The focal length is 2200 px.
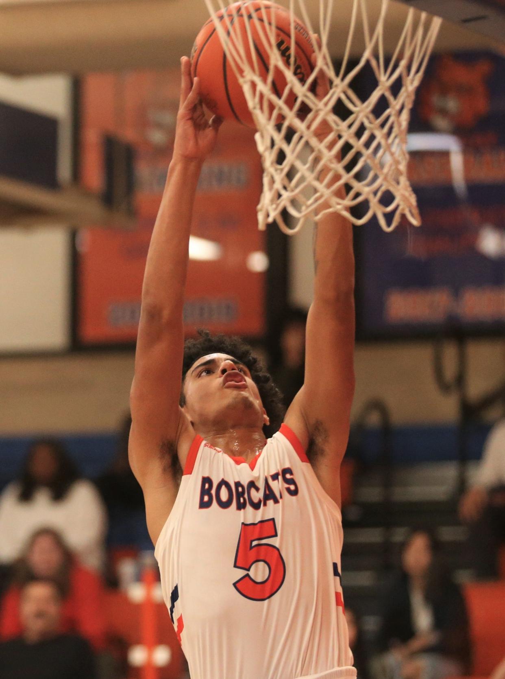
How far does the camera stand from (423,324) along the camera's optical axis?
1878cm

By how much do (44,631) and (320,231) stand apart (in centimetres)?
668

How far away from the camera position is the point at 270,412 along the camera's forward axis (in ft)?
23.5

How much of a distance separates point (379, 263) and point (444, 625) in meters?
6.55

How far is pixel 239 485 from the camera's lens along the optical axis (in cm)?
563

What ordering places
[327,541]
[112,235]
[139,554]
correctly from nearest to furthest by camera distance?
[327,541]
[139,554]
[112,235]

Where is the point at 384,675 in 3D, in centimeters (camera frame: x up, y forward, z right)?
(-186, 1225, 74)

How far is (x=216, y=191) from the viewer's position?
65.4 ft

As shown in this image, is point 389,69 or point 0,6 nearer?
point 389,69

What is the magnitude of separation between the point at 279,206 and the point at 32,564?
7.75 metres

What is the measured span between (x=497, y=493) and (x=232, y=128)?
6248mm

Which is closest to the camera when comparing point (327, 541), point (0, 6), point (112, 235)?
point (327, 541)

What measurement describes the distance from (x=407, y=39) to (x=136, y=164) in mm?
11522

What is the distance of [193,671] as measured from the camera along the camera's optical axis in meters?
5.58

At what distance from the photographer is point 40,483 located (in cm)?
1548

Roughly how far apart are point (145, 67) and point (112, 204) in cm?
529

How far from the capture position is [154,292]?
574 centimetres

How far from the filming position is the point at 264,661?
5344 mm

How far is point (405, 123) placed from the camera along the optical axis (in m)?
6.54

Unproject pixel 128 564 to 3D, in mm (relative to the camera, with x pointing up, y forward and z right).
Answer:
(-1515, 14859, -835)

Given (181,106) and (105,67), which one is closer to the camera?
(181,106)

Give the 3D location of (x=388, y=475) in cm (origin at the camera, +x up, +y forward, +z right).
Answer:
(-98, 1599, 99)

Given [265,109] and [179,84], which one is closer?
[265,109]
